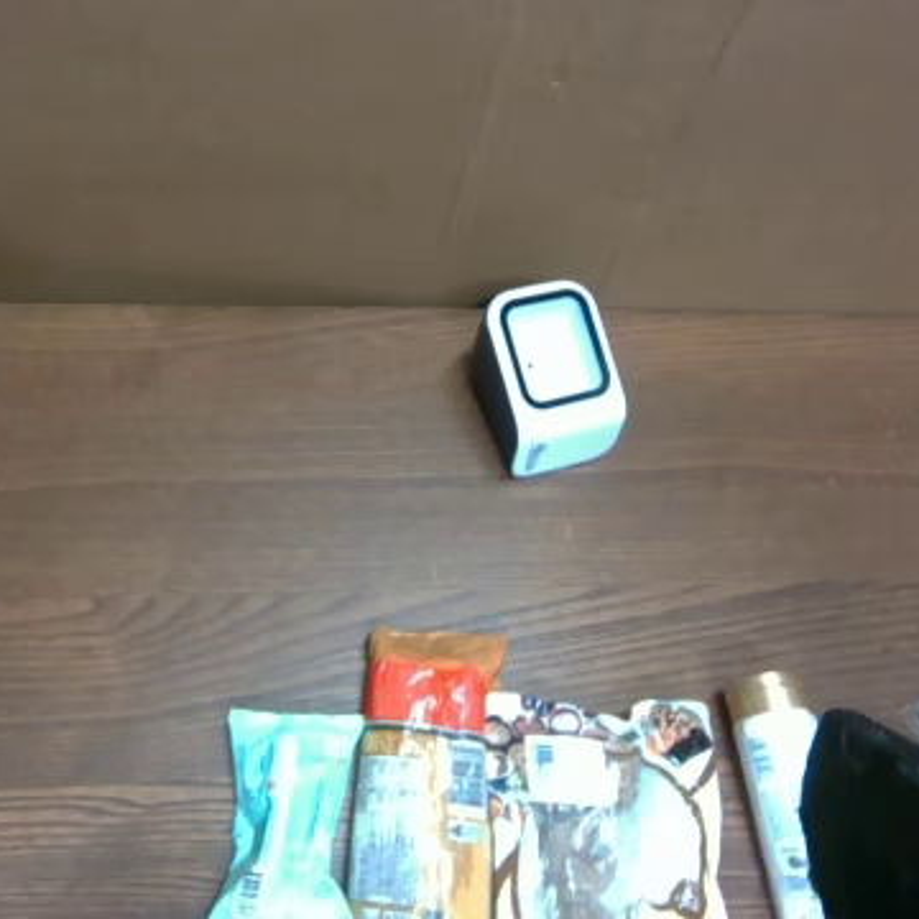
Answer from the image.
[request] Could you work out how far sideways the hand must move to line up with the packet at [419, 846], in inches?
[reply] right 1.4 inches
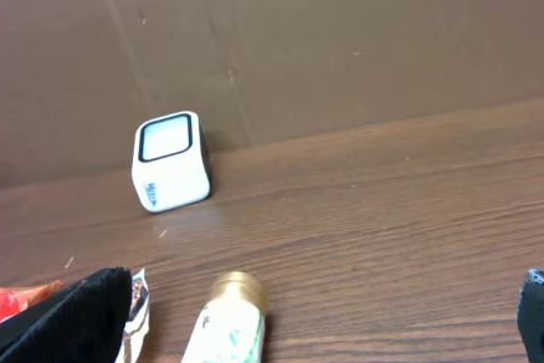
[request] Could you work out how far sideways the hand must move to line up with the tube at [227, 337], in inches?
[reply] left 2.5 inches
